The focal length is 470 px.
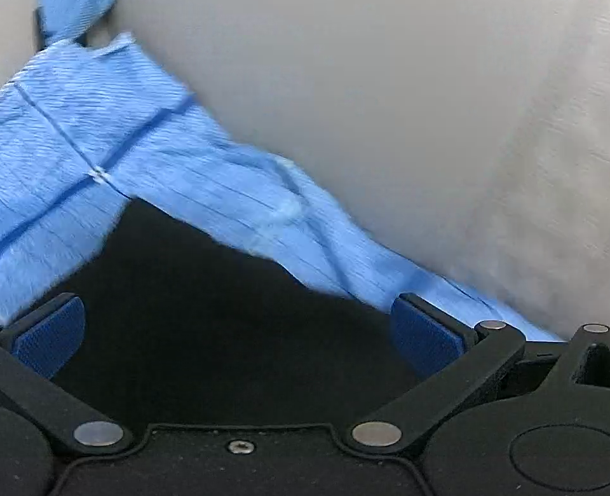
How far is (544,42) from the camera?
0.19 meters

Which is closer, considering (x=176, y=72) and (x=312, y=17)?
(x=312, y=17)

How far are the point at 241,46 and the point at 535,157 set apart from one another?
168mm

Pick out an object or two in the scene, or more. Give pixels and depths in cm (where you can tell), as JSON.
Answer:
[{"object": "pants", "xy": [205, 290]}, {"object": "blue cloth", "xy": [2, 194], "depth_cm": 21.8}]

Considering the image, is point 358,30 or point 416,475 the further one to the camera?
point 358,30

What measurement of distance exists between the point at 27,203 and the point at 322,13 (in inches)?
7.39

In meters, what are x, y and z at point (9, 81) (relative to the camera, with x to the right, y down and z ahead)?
(-0.163, -0.089, 0.212)

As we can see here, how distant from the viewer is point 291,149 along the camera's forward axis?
258 mm

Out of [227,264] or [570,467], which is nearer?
[570,467]

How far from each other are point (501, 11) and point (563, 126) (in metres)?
0.06

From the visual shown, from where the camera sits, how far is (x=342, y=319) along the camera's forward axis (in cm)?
24.1

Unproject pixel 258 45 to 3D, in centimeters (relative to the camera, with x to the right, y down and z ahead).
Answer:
(-2.4, -11.0, 23.9)

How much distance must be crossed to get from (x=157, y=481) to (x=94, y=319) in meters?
0.17

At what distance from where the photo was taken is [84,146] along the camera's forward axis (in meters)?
0.24

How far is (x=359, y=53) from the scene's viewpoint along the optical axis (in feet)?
0.72

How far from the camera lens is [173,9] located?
25.0 cm

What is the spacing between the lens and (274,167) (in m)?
0.26

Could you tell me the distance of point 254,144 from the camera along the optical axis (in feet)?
0.87
